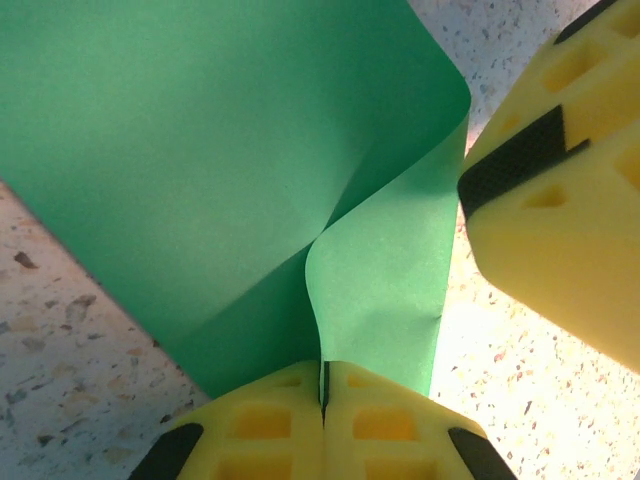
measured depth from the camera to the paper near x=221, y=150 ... 81 mm
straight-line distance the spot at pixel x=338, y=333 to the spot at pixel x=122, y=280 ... 51 mm
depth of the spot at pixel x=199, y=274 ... 81 mm
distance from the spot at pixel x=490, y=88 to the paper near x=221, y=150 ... 86 mm
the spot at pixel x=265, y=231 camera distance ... 87 mm
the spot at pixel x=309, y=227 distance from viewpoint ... 92 mm
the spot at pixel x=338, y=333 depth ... 98 mm
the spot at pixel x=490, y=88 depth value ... 118 mm
